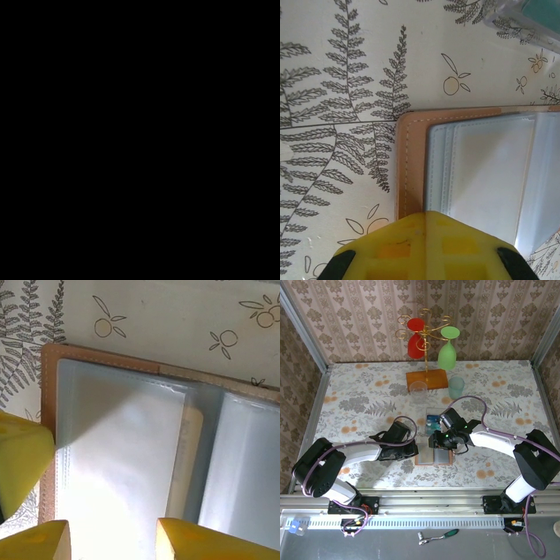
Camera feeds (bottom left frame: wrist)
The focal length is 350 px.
<question>How far does the tan card seen at (189, 457) lie from the point of view of this shot? [inches]</question>
<answer>around 5.1 inches</answer>
<question>I'm checking: the surface at (241, 333) further than 7 inches from the camera? (yes/no)</question>
<answer>no</answer>
<question>Check if the surface at (79, 342) is closer to camera than the surface at (229, 463). (yes/no)</question>
<answer>no</answer>
